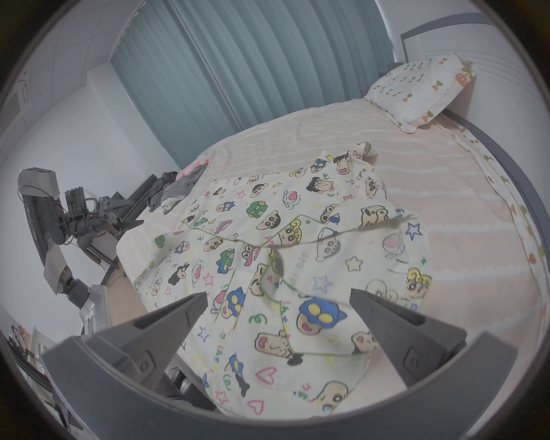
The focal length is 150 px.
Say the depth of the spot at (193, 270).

28.1 centimetres

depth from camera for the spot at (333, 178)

28.9 centimetres

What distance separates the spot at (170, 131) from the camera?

176.7 centimetres

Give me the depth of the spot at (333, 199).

25.3 centimetres

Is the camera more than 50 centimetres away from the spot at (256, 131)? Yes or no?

yes

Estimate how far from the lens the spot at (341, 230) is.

20.5 centimetres

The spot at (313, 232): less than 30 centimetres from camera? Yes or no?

yes

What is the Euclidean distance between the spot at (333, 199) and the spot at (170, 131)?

263.3 centimetres

